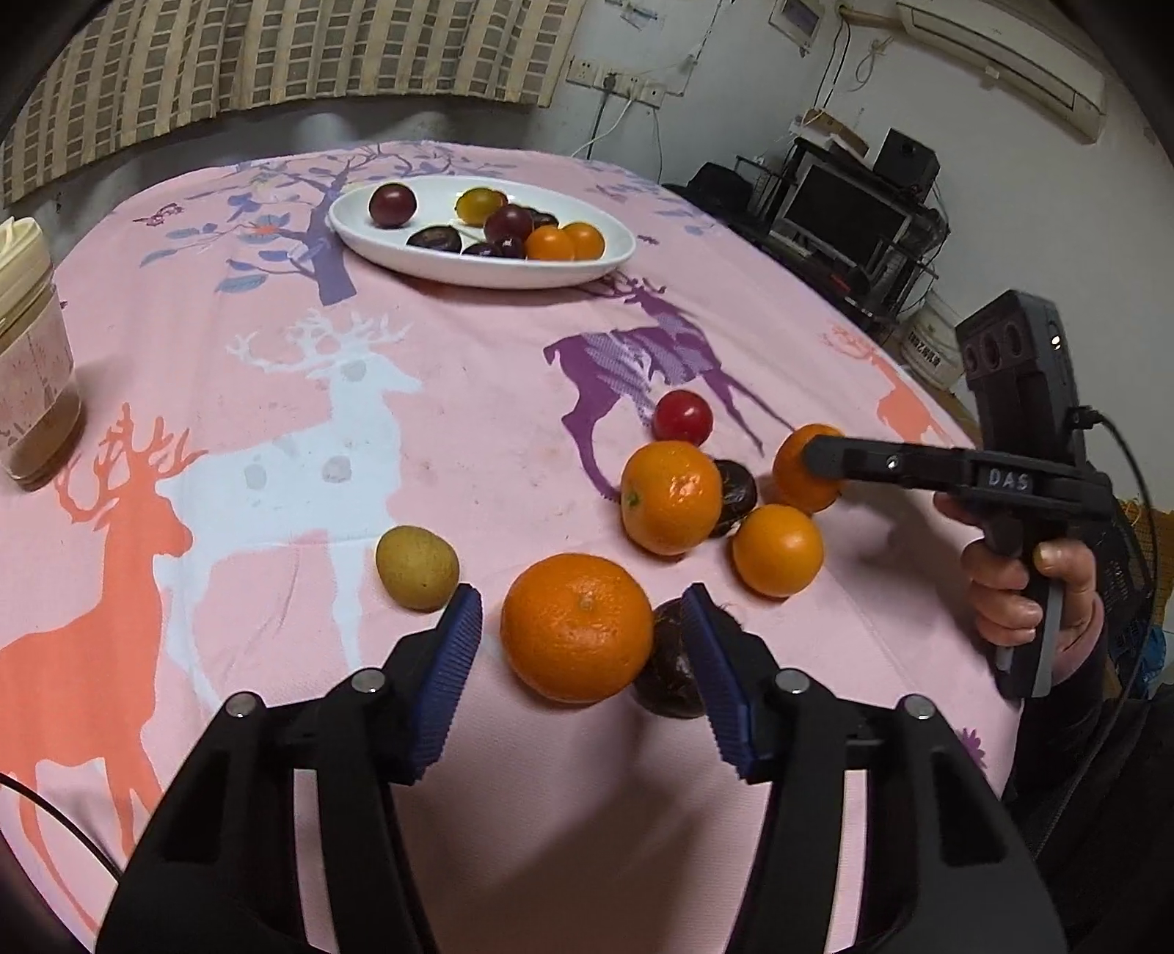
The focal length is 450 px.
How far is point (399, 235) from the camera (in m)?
0.30
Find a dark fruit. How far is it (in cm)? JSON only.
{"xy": [672, 678], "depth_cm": 12.7}
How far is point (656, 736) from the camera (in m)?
0.13
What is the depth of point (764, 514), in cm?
16.7
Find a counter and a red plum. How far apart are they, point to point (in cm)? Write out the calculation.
Counter: at (456, 410), depth ≈ 20.3 cm
Red plum: at (684, 416), depth ≈ 21.2 cm
Offset across the image ≈ 10.8 cm
Depth offset = 21.2 - 20.3 = 0.9 cm
Distance = sqrt(offset across the image^2 + depth offset^2) = sqrt(10.8^2 + 0.9^2) = 10.8 cm
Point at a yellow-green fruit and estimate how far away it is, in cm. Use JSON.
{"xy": [416, 567], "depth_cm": 12.8}
